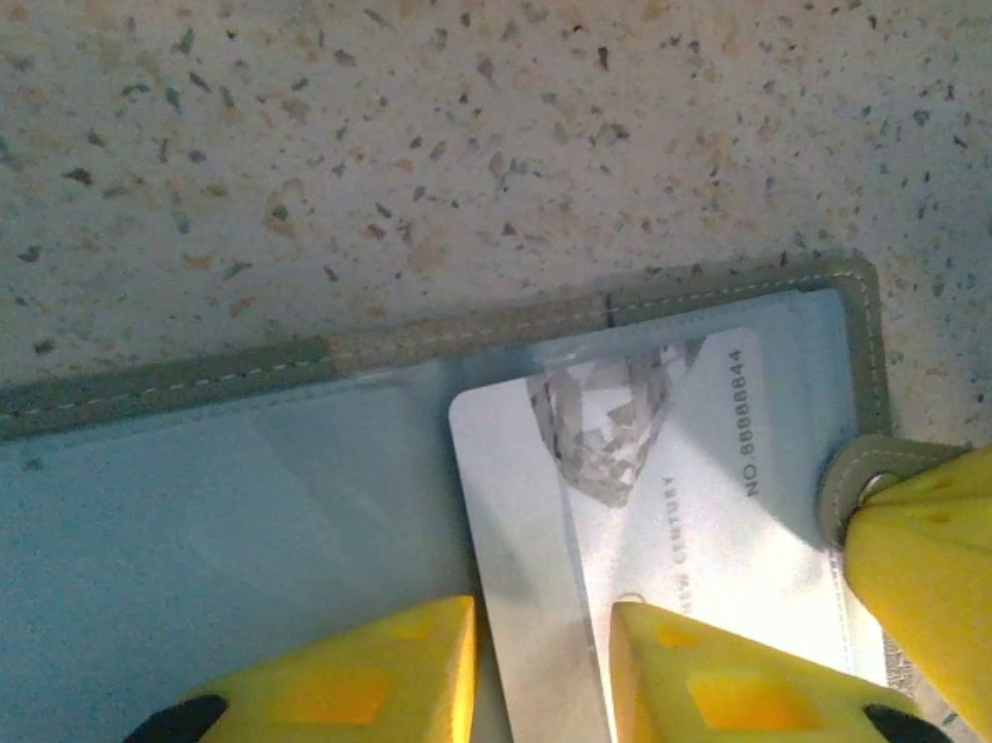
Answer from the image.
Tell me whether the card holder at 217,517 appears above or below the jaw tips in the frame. Above.
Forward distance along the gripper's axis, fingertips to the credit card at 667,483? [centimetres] 2.6
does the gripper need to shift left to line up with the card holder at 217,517 Yes.
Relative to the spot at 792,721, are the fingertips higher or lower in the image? Higher.
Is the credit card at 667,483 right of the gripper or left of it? right
